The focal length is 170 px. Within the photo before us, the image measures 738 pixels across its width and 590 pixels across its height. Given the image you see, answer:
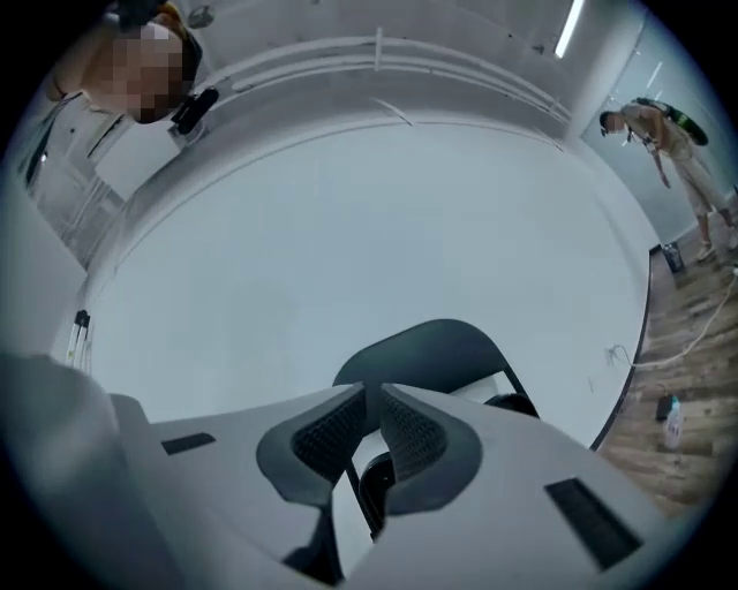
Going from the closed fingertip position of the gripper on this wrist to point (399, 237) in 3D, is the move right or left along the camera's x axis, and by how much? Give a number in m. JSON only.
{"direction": "right", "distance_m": 0.097}

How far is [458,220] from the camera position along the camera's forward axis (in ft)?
1.880

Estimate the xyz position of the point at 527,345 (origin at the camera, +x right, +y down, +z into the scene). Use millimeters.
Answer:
(493, 151, 431)

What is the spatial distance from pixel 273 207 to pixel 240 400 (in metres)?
0.678

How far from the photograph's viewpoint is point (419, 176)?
65.1 cm

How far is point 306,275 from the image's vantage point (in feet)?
1.624

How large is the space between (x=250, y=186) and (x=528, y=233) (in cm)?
127.8

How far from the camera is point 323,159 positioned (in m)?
0.694

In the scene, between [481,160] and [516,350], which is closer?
[516,350]

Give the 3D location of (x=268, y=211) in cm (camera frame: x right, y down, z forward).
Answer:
(-40.8, -33.9, 58.5)

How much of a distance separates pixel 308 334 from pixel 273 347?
0.348 ft

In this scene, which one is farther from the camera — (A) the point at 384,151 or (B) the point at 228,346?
(A) the point at 384,151

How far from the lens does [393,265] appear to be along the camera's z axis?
0.508 meters

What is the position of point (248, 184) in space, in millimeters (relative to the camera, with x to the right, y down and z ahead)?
(-596, -545, 650)

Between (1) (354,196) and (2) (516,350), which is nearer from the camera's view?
(2) (516,350)

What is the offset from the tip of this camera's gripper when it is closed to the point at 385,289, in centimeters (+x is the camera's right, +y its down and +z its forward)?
(4.6, -7.4, 37.8)

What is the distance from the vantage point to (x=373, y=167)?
0.668 meters

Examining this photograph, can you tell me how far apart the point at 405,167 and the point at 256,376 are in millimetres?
968

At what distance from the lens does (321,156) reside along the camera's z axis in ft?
2.311

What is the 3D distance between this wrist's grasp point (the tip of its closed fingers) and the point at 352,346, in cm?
33.0

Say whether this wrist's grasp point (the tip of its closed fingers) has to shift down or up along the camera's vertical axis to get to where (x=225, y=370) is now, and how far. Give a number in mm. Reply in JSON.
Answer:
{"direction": "down", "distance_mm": 165}

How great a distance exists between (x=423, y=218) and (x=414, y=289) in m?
0.280

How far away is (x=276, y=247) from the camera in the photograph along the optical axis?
52.8cm

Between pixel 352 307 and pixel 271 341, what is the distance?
0.244 meters

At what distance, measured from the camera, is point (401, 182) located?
63.5 centimetres
